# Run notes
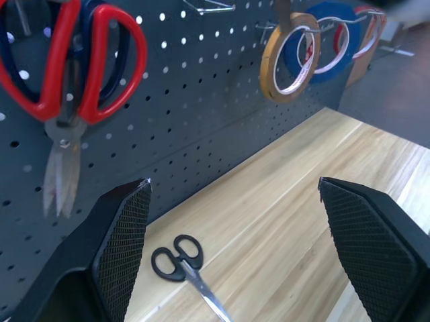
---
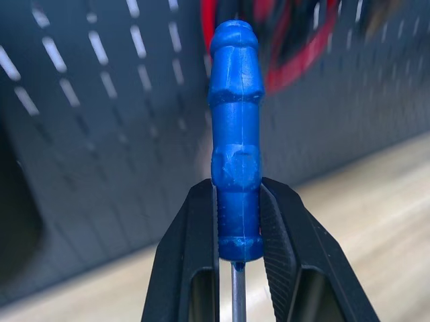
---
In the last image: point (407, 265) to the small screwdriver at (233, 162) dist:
320 mm
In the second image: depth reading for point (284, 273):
66 mm
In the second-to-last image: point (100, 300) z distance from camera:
61 mm
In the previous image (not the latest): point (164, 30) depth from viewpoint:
233 mm
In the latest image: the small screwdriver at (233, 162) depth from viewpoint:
92 mm
